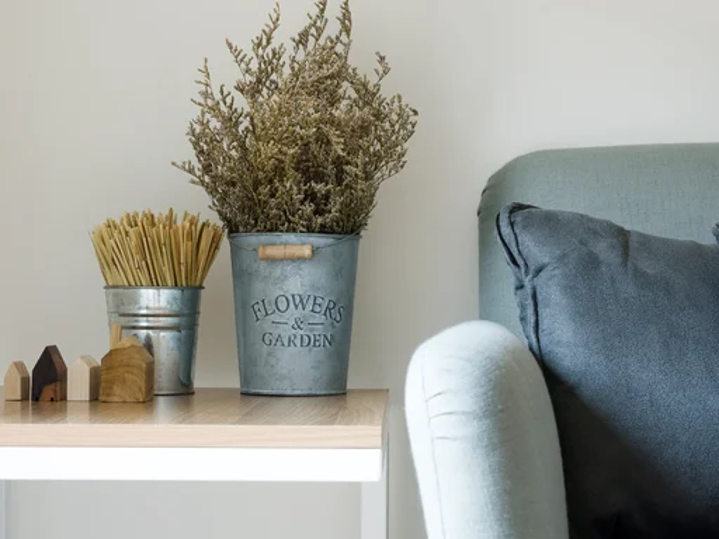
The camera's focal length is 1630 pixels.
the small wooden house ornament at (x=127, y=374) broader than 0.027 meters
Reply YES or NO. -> YES.
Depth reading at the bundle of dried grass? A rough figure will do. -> About 1.9 meters.
